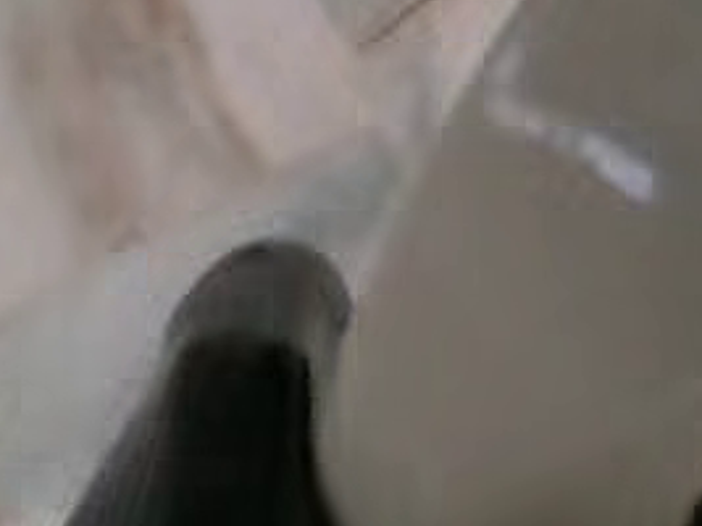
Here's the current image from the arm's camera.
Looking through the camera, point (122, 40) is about 646 mm away.
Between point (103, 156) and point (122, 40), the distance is 72 mm.
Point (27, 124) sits 646 mm from the camera.
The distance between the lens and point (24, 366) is 644 mm.
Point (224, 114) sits 643 mm from the camera.
